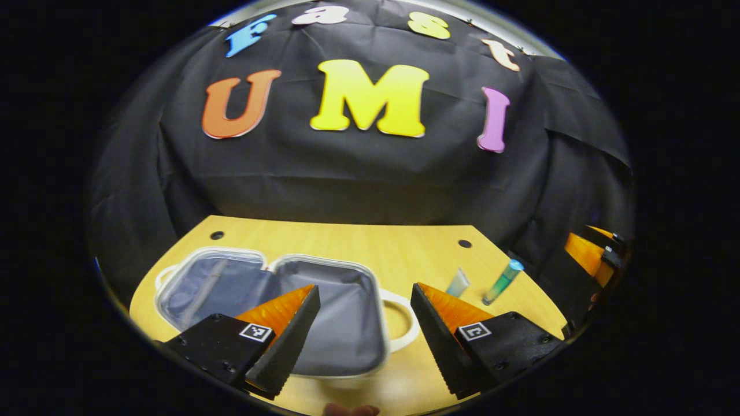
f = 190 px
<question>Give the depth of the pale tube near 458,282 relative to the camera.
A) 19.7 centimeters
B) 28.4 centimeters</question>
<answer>B) 28.4 centimeters</answer>
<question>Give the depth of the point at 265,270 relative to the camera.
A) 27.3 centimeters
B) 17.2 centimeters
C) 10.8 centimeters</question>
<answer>A) 27.3 centimeters</answer>
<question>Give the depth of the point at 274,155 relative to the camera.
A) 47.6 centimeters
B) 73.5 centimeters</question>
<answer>A) 47.6 centimeters</answer>
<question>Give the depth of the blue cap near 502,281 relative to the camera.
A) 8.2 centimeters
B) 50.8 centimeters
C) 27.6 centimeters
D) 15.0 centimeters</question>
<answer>C) 27.6 centimeters</answer>
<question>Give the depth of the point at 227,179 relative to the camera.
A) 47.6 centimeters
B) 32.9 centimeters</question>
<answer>A) 47.6 centimeters</answer>
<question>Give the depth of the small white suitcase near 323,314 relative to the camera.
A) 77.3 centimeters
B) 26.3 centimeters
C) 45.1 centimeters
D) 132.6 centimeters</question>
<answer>B) 26.3 centimeters</answer>
